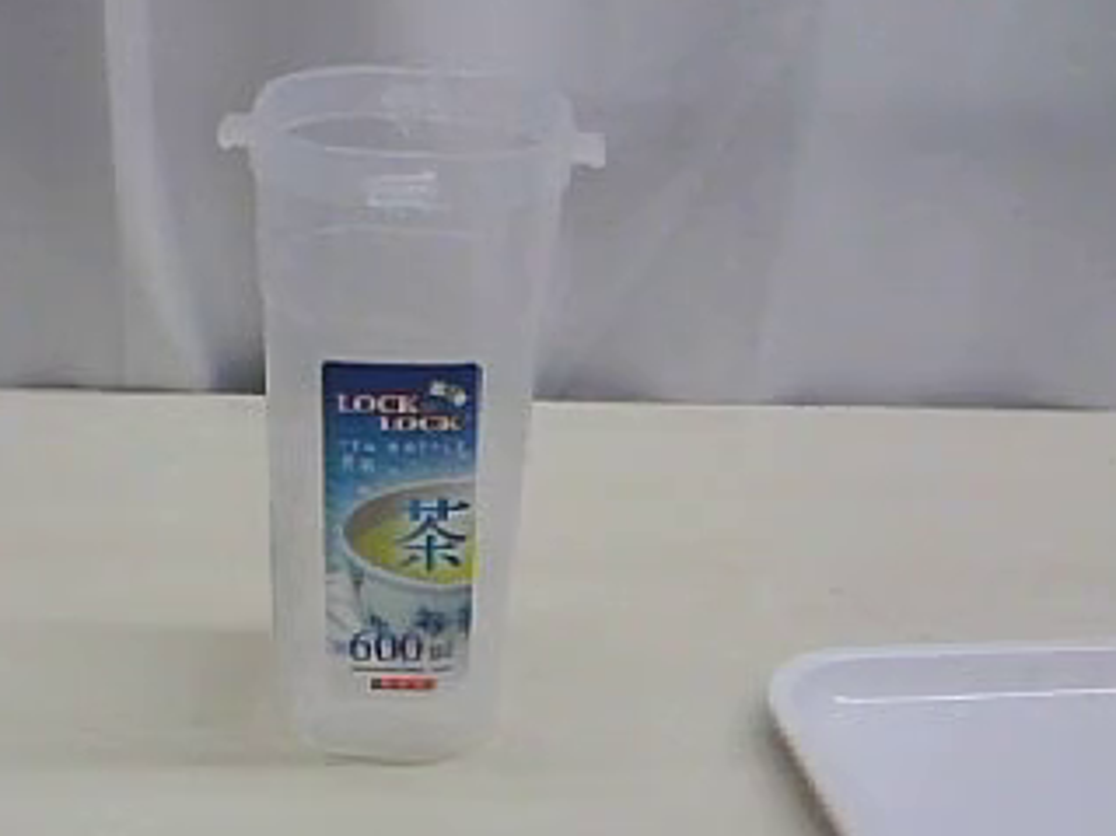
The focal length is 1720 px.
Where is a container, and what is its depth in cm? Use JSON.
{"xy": [407, 183], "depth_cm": 38.0}
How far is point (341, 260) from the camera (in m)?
0.392
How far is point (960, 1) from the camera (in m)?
0.611
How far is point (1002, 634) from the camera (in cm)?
54.0
